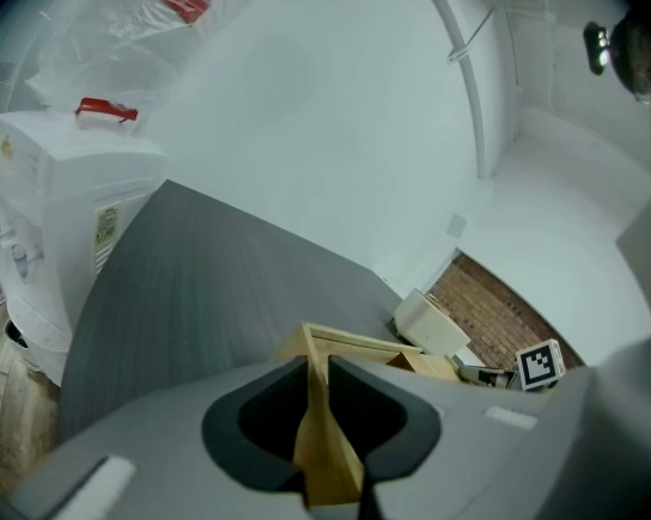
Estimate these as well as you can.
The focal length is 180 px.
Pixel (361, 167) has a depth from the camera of 71.2 centimeters.
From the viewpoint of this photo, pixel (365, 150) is 67.0 centimeters away.
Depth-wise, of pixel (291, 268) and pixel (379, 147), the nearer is pixel (291, 268).
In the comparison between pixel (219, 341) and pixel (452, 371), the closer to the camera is pixel (219, 341).
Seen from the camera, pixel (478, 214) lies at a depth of 139.6 centimeters.
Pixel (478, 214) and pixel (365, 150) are 143.5 centimeters apart.
